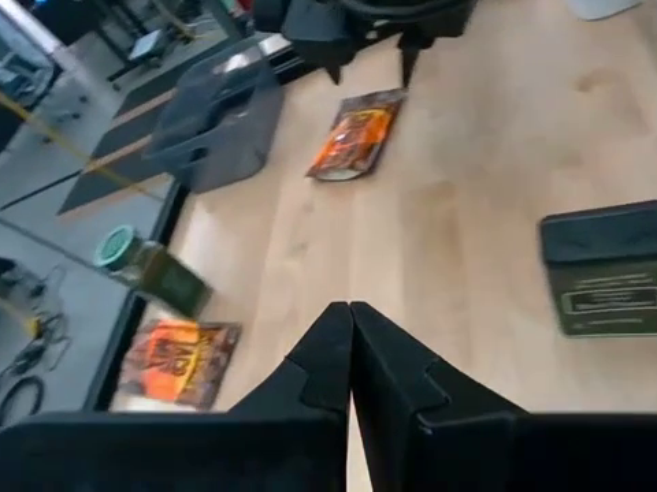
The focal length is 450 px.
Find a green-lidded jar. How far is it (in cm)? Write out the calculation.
Location: (148, 271)
Opposite edges: (104, 241), (204, 302)
Apparent size = √((204 − 104)² + (302 − 241)²) = 117 px
Physical size ≈ 11.1 cm
Depth = focal length × physical size ÷ apparent size = 450 × 11.1 ÷ 117 = 42.7 cm
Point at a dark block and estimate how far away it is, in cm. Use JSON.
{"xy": [613, 267], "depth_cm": 20.4}
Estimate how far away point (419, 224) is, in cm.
37.3
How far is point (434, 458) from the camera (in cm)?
5.5
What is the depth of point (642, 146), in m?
0.31
